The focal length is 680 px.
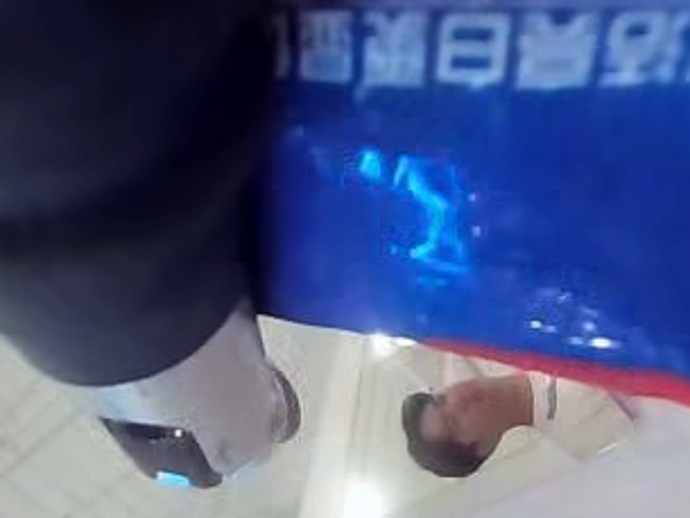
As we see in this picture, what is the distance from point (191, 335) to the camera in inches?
4.09

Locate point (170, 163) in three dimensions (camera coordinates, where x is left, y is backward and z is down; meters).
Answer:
(0.021, -0.081, -0.012)

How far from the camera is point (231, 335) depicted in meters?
0.114

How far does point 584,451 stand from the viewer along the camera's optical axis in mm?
546

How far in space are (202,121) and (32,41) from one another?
0.022 meters

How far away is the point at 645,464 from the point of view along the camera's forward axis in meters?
0.542

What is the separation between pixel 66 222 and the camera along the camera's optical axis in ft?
0.251

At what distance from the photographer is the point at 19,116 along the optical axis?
6.7 centimetres

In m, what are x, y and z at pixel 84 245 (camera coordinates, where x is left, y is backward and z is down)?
(0.031, -0.078, -0.002)

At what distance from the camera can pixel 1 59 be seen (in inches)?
2.55

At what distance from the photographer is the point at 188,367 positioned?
0.109 meters

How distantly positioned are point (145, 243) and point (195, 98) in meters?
0.019

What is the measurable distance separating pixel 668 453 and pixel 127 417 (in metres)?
0.515

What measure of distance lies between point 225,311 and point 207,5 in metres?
0.047

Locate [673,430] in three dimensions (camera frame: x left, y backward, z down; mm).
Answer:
(-237, -525, 127)

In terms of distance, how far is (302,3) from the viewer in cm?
11.6
